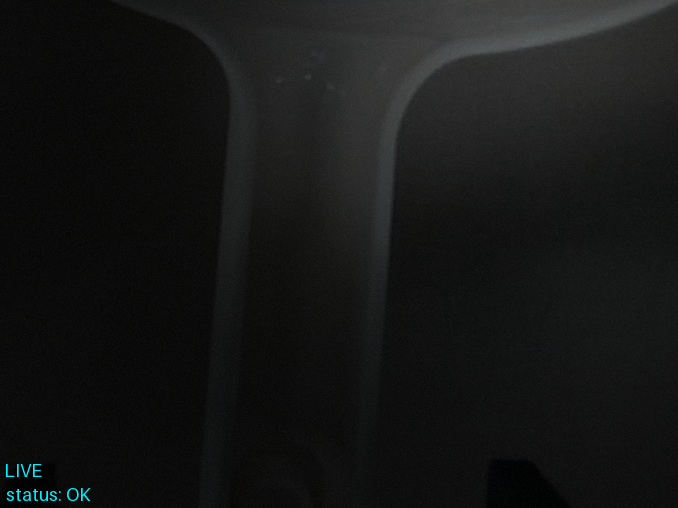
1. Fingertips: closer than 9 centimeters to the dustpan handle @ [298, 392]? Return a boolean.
True
